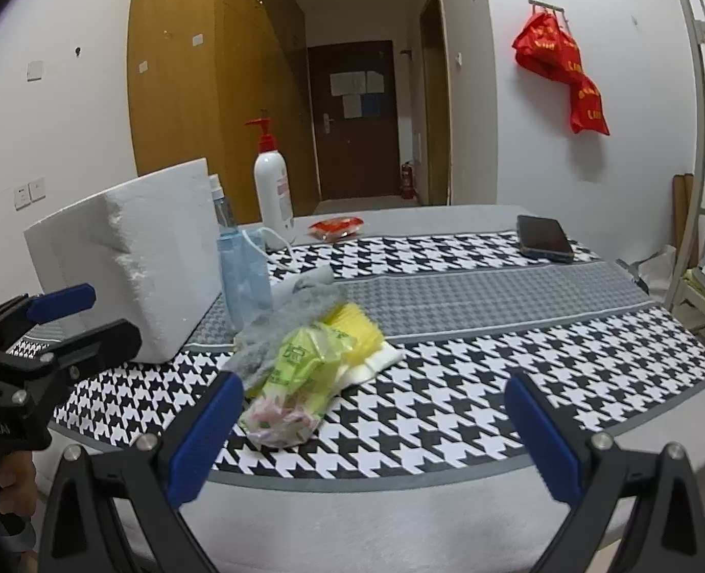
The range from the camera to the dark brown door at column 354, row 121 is three hundred forty-eight centimetres.
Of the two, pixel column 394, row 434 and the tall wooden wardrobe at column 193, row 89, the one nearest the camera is pixel column 394, row 434.
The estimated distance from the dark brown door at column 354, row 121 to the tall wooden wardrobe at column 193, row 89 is two hundred sixty-six centimetres.
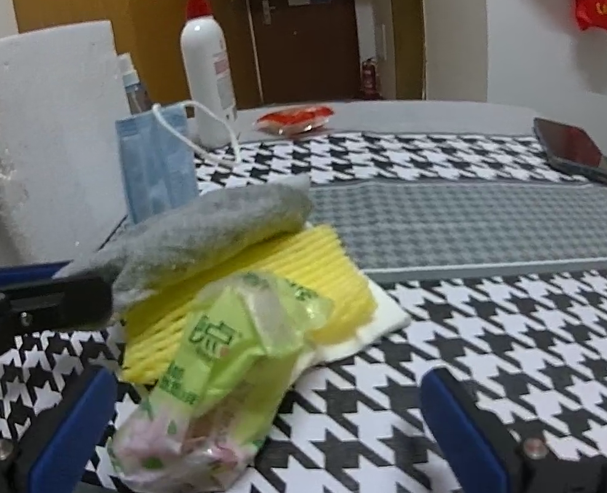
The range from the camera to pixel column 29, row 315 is ten centimetres.
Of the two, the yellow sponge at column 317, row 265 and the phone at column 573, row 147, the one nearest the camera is the yellow sponge.
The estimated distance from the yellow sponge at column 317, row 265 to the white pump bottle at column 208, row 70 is twenty-eight centimetres.
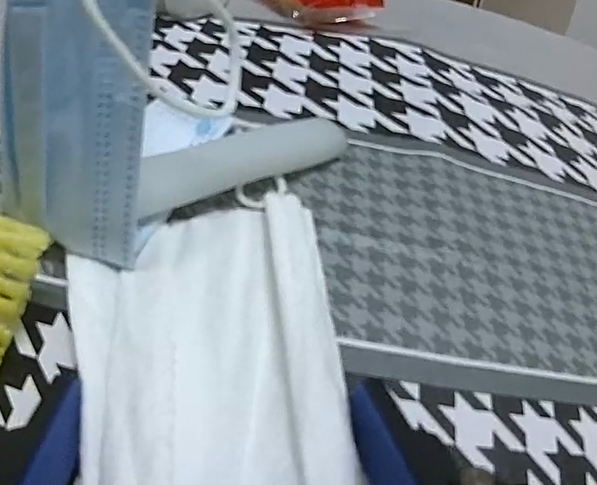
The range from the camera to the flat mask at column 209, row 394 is twelve centimetres.
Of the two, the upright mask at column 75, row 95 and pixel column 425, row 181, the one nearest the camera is the upright mask at column 75, row 95.
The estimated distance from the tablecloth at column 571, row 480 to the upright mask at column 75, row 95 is eighteen centimetres.
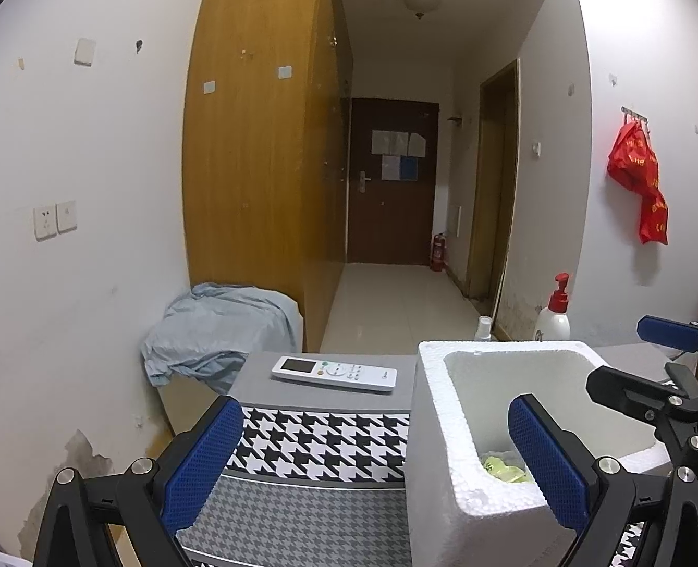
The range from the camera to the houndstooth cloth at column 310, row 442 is thirty-six centimetres.
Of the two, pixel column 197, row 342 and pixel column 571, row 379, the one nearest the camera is pixel column 571, row 379.
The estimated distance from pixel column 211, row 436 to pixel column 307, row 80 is one hundred forty-two centimetres.
